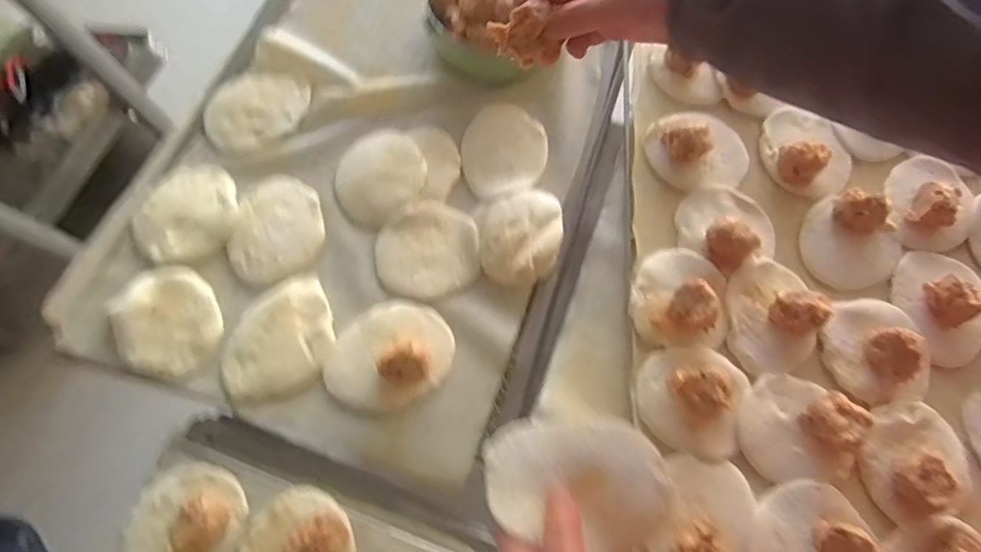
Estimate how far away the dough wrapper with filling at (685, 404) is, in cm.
46.2
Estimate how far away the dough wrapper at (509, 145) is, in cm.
57.1
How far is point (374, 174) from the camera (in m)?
0.54
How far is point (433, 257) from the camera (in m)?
0.52
